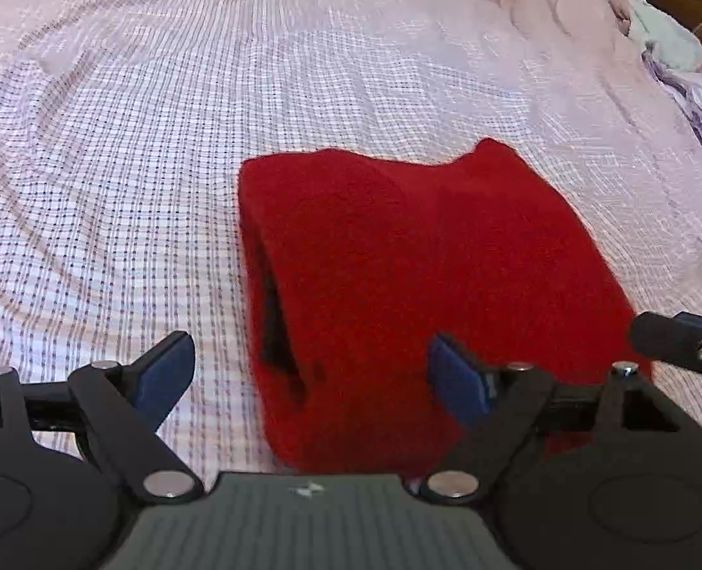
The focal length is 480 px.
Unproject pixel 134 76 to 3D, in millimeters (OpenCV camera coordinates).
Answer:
(-203, -194, 390)

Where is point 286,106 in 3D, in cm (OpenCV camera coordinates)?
(-5.9, -16.6, 42.4)

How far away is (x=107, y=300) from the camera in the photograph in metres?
0.250

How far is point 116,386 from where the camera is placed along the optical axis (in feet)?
0.318

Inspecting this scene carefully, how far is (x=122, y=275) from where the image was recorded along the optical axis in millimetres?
265

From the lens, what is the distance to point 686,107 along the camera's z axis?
784 mm

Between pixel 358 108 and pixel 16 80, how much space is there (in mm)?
330

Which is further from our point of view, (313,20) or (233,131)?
(313,20)

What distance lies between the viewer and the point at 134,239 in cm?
28.2

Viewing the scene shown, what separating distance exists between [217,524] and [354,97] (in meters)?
0.468

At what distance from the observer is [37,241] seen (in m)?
0.250

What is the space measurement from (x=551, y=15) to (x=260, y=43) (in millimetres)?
869

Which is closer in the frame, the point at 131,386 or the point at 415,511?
the point at 415,511

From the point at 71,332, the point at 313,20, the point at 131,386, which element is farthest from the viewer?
the point at 313,20

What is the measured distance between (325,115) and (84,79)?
9.18 inches

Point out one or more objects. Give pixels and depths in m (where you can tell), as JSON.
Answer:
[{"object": "pink checked bedspread", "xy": [55, 114], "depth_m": 0.323}, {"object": "red knitted garment", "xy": [415, 275]}]

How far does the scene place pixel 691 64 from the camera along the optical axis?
3.187 ft

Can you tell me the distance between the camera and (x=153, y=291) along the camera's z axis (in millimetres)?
264
